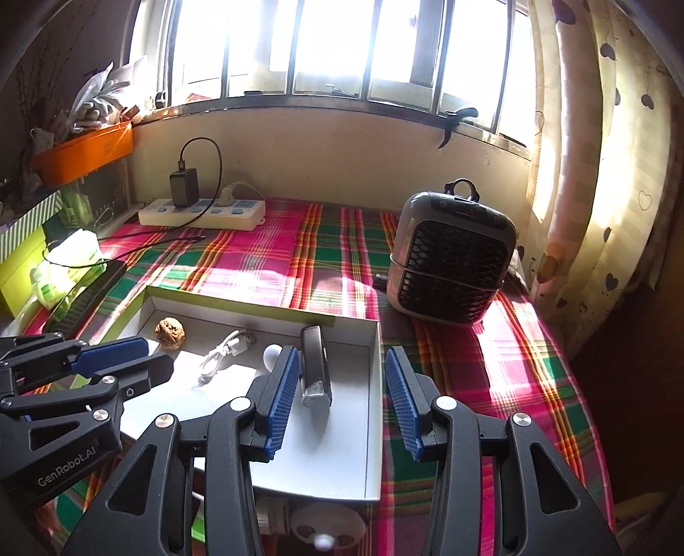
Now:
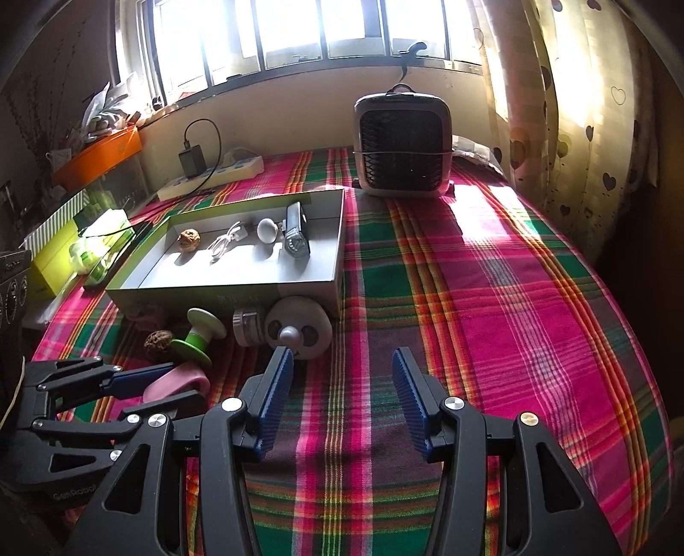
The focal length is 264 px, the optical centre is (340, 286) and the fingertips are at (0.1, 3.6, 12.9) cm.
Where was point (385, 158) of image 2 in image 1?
[429, 279]
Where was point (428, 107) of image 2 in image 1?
[498, 235]
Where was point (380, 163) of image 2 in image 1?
[421, 284]
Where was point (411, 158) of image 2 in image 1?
[459, 287]
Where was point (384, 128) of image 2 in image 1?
[440, 246]
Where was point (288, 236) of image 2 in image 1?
[310, 393]
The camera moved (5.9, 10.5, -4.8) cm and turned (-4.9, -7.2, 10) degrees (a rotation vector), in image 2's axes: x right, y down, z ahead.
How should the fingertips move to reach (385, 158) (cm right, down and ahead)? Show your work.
In image 1: (429, 279)
Lens distortion: small
Corrected for the turn = (429, 279) rotated by (4.9, 7.2, -10) degrees = (464, 236)
Shift in x = 464 - 385 = 79 px
Pixels from centre = 464 - 340 = 124 px
Depth = (focal length * move right - pixels from centre * move ahead) / shift = (264 * 5.9 - 124 * (-4.8)) / 79 = (1557.6 - (-595.2)) / 79 = 2152.8 / 79 = 27.3 cm
Right of the camera ≈ 5.2 cm
Down from the camera ≈ -14.7 cm
From the fingertips = (right, down, depth) - fingertips = (5.2, -14.7, 27.3) - (0.1, 3.6, 12.9) = (5.1, -18.3, 14.4) cm
Between the fingers? no
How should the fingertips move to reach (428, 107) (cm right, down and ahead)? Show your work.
In image 1: (498, 235)
Lens distortion: large, but it has little effect on this depth
Corrected for the turn = (498, 235) rotated by (4.9, 7.2, -10) degrees = (537, 172)
Shift in x = 537 - 428 = 109 px
Pixels from centre = 537 - 340 = 197 px
Depth = (focal length * move right - pixels from centre * move ahead) / shift = (264 * 5.9 - 197 * (-4.8)) / 109 = (1557.6 - (-945.6)) / 109 = 2503.2 / 109 = 23.0 cm
Right of the camera ≈ 9.7 cm
Down from the camera ≈ -19.8 cm
From the fingertips = (right, down, depth) - fingertips = (9.7, -19.8, 23.0) - (0.1, 3.6, 12.9) = (9.6, -23.4, 10.1) cm
Between the fingers? no
